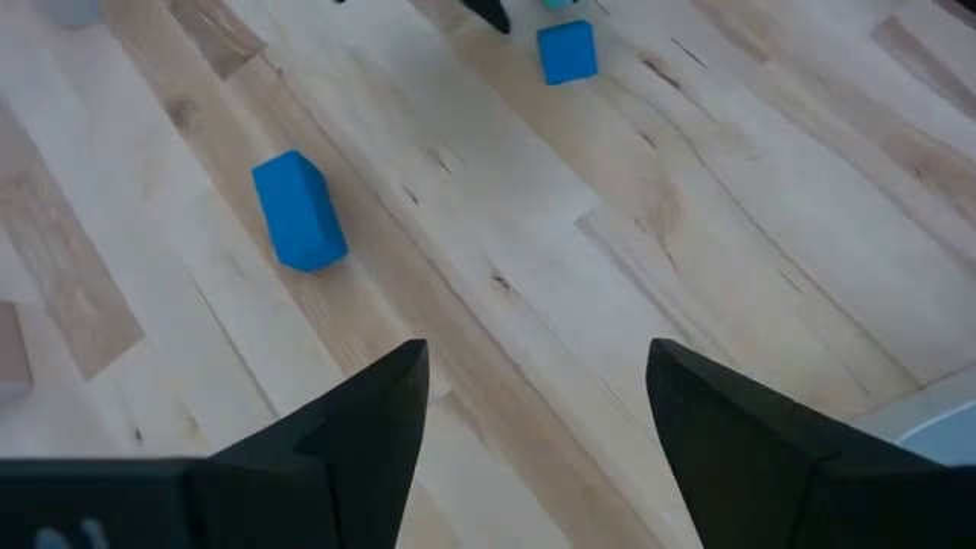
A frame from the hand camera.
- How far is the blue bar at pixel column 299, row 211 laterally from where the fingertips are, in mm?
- The lateral offset of the blue bar at pixel column 299, row 211 from the gripper fingertips is 118 millimeters left.
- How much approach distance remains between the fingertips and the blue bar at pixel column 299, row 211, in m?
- The along-axis distance from the fingertips to the blue bar at pixel column 299, row 211 works out to 0.173 meters.
